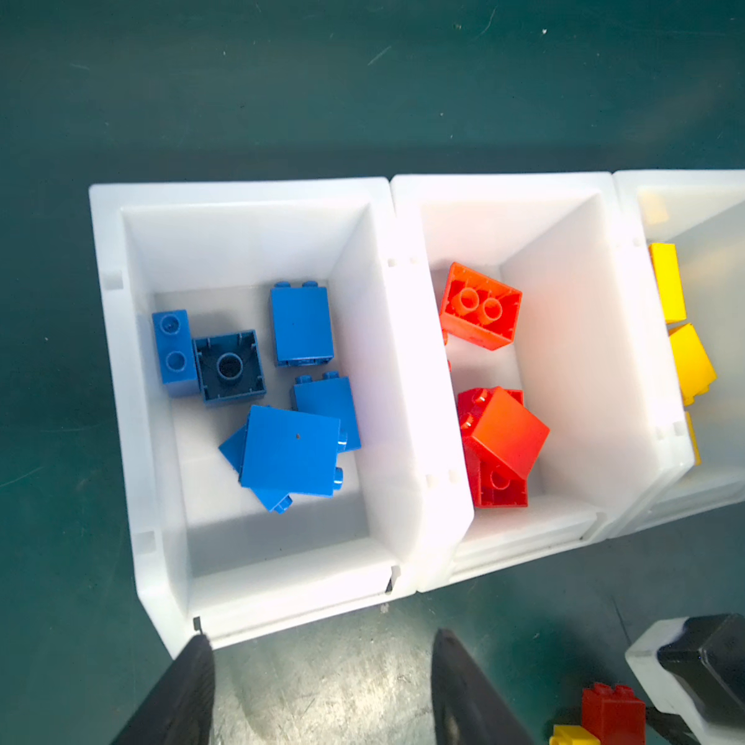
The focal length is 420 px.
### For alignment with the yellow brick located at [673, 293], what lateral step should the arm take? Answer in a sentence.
Taken left-right from the claw, the yellow brick located at [673, 293] is located 9.1in to the right.

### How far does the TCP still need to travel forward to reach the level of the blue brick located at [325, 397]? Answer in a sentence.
For the fingertips to be even with the blue brick located at [325, 397], the arm must advance 5.6in.

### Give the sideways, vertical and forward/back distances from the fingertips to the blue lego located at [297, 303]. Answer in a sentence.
The arm brings its fingertips to the blue lego located at [297, 303] by translating the gripper 0.4in to the left, 1.0in up and 6.5in forward.

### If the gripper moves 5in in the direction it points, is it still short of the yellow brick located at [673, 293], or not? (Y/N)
Y.

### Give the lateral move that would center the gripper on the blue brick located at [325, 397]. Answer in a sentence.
The left-right offset of the blue brick located at [325, 397] with respect to the end effector is 0.2in to the right.

